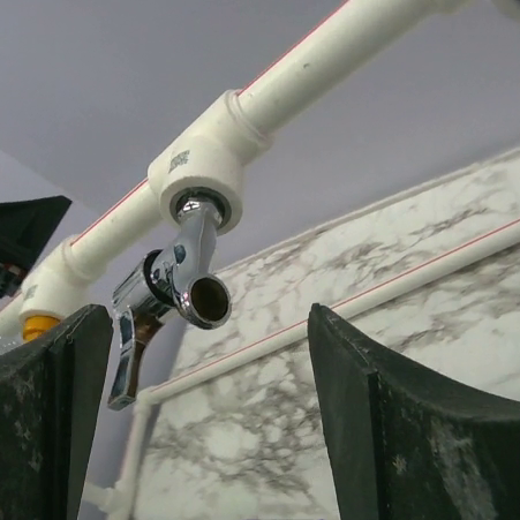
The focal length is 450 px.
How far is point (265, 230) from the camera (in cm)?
83.4
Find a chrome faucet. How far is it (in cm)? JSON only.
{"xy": [171, 284], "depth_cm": 17.0}
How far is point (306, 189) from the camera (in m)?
0.73
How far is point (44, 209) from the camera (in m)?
0.42
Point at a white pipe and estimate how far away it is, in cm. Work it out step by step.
Position in the image: (386, 8)
Endpoints: (333, 14), (366, 62)
Size in the image = √((366 - 333)² + (62 - 14)²) = 58 px
Actual size ≈ 2.3 cm
Distance = focal length · actual size / size in the image = 450 · 2.3 / 58 = 17.8 cm
